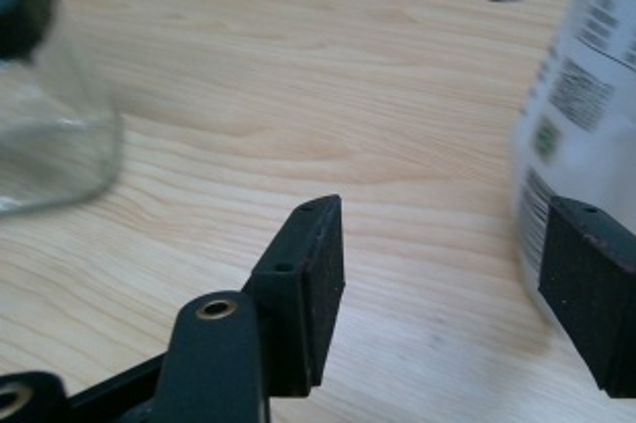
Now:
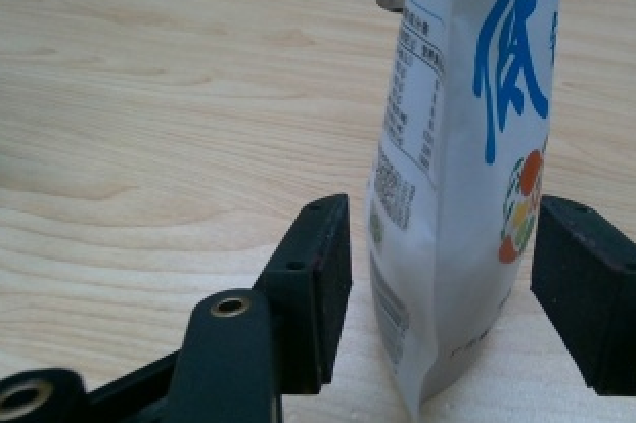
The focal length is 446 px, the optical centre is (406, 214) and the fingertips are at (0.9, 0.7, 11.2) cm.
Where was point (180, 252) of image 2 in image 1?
[319, 182]
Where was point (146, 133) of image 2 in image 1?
[273, 86]
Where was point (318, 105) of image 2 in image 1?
[425, 72]
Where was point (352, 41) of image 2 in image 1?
[450, 22]
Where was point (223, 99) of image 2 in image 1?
[339, 62]
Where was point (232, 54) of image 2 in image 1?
[341, 26]
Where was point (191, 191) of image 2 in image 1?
[321, 134]
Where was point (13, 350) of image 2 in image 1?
[184, 248]
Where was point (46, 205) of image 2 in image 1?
[193, 137]
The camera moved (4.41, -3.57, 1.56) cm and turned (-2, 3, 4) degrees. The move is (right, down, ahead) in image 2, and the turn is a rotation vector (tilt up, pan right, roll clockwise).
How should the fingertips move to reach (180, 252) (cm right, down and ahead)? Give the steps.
Same point in image 1: (319, 182)
Lens distortion: small
Without the rotation = (319, 182) rotated by (2, -3, -4) degrees = (292, 173)
Parallax in x = 292 - 180 = 112 px
Pixels from centre = 292 - 406 = -114 px
Depth = (focal length * move right - pixels from centre * move ahead) / parallax = (446 * 4.41 - (-114) * 1.56) / 112 = (1966.86 - (-177.84)) / 112 = 2144.7 / 112 = 19.1 cm
Right of the camera = (x - centre x) * depth / focal length = (180 - 406) * 19.1 / 446 = -9.7 cm
Down from the camera = (y - centre y) * depth / focal length = (252 - 214) * 19.1 / 446 = 1.6 cm
From the fingertips = (right, down, depth) - fingertips = (-9.7, 1.6, 19.1) - (0.9, 0.7, 11.2) = (-10.6, 0.9, 7.9) cm
Would the fingertips close on that exact spot? no
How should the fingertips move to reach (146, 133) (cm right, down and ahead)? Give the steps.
Same point in image 1: (273, 86)
Lens distortion: small
Without the rotation = (273, 86) rotated by (2, -3, -4) degrees = (236, 77)
Parallax in x = 236 - 146 = 90 px
Pixels from centre = 236 - 406 = -170 px
Depth = (focal length * move right - pixels from centre * move ahead) / parallax = (446 * 4.41 - (-170) * 1.56) / 90 = (1966.86 - (-265.2)) / 90 = 2232.06 / 90 = 24.8 cm
Right of the camera = (x - centre x) * depth / focal length = (146 - 406) * 24.8 / 446 = -14.5 cm
Down from the camera = (y - centre y) * depth / focal length = (133 - 214) * 24.8 / 446 = -4.5 cm
From the fingertips = (right, down, depth) - fingertips = (-14.5, -4.5, 24.8) - (0.9, 0.7, 11.2) = (-15.4, -5.2, 13.6) cm
Would the fingertips close on that exact spot? no
